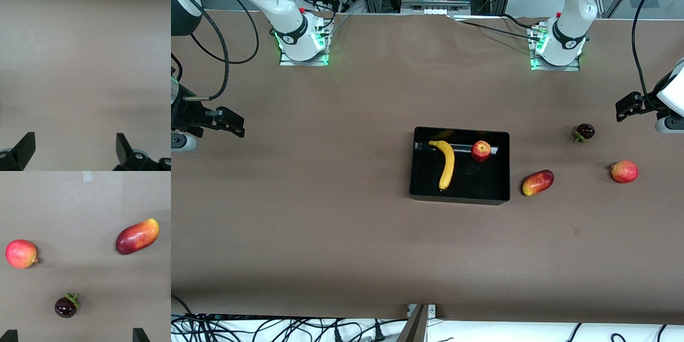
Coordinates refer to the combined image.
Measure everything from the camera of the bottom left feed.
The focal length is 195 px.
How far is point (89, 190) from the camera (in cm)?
50.5
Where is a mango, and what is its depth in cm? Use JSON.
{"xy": [137, 235], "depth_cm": 46.9}
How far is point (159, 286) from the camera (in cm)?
55.3
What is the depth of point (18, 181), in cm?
50.8
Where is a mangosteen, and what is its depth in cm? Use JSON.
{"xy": [66, 306], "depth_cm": 51.7}
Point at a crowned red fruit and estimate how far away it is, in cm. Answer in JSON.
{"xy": [20, 254], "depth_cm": 48.1}
